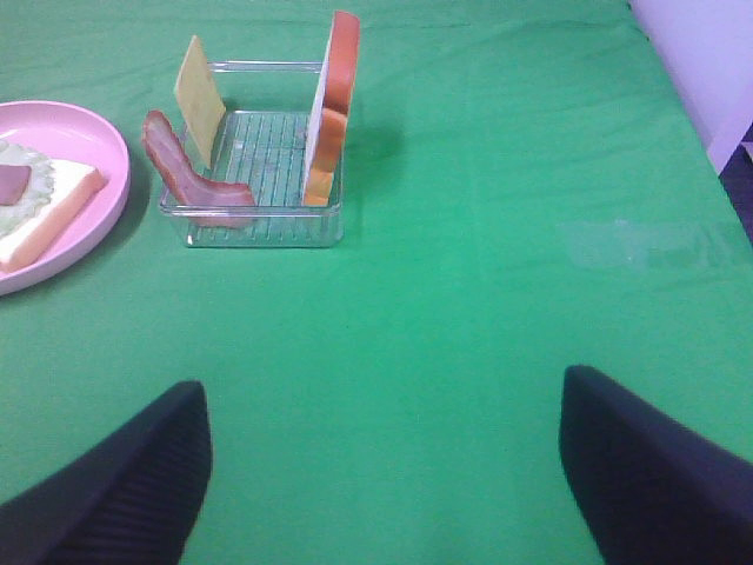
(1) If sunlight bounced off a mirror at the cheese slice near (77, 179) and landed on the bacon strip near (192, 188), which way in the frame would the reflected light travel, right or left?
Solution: right
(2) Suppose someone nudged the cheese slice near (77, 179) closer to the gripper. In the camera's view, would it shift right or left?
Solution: right
